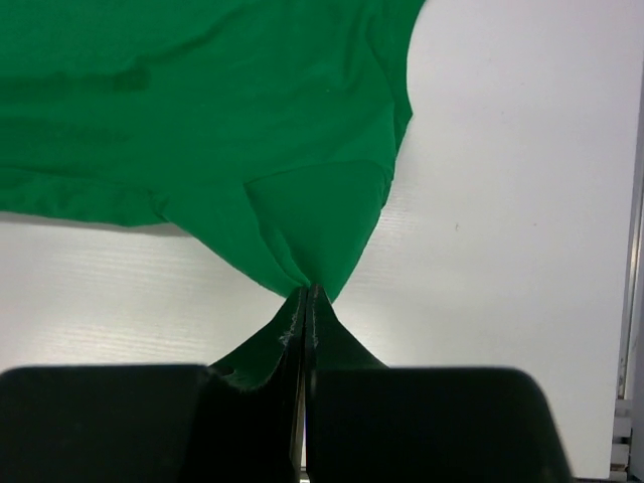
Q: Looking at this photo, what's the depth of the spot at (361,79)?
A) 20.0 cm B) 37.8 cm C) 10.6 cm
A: B
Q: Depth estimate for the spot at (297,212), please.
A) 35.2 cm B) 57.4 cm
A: A
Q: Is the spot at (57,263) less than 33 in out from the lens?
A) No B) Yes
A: B
